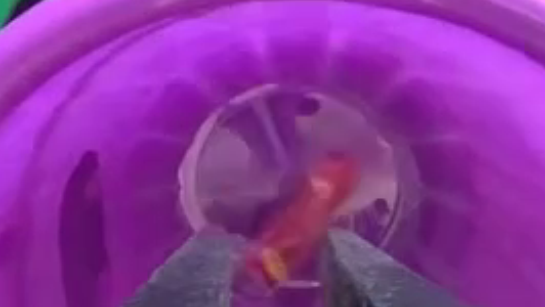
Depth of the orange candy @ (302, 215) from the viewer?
24.1 centimetres
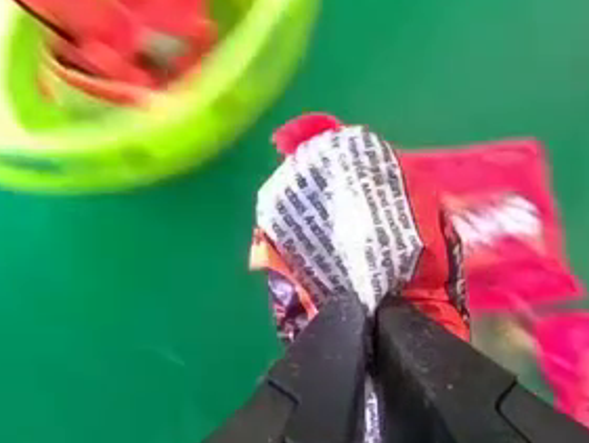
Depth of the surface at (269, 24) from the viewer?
18.4 centimetres
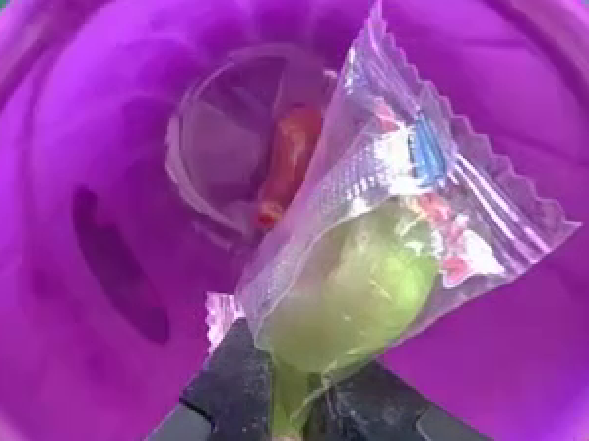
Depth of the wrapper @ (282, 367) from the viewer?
8.9 centimetres
